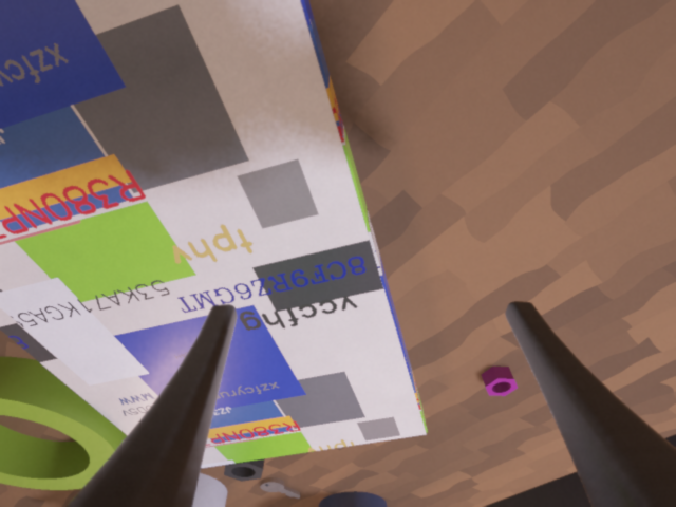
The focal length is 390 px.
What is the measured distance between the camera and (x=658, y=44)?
0.400ft

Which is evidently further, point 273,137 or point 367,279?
point 367,279

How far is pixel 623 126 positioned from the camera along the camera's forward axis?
13.7 cm

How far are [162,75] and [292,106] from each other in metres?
0.037

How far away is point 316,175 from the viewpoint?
0.425ft

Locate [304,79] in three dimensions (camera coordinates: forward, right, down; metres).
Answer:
(0.111, -0.009, -0.050)

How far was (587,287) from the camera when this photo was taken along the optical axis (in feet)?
0.604

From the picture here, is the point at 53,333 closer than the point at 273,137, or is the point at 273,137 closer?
the point at 273,137

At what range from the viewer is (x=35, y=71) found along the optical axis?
4.30 inches

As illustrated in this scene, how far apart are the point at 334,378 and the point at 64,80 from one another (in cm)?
16.1

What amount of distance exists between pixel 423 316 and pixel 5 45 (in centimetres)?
18.2

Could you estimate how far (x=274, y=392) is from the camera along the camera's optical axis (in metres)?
0.204

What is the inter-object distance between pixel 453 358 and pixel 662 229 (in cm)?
11.2

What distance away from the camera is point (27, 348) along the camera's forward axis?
0.594 feet

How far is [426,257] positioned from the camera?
0.172 meters

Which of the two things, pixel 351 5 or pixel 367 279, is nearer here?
pixel 351 5

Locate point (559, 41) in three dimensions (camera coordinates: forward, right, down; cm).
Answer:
(12.1, 6.9, -6.6)

